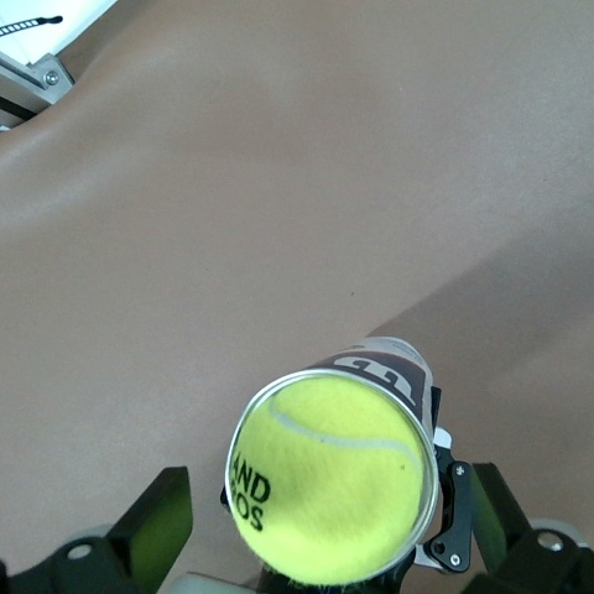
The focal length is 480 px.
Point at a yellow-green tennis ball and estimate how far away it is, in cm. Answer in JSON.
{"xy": [326, 473], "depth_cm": 15.4}
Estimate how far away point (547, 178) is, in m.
0.36
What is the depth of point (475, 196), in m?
0.36
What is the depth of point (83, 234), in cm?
39.0
